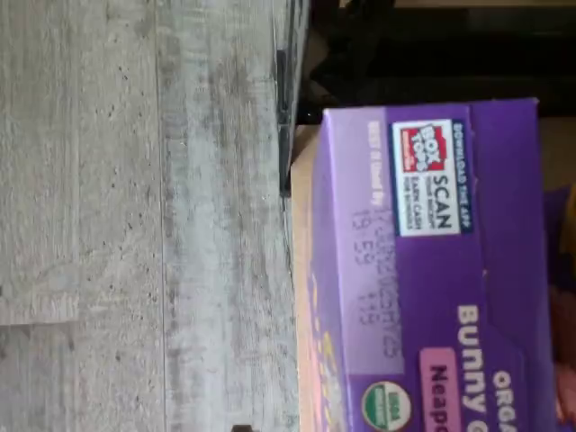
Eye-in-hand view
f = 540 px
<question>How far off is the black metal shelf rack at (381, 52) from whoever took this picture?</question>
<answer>0.265 metres</answer>
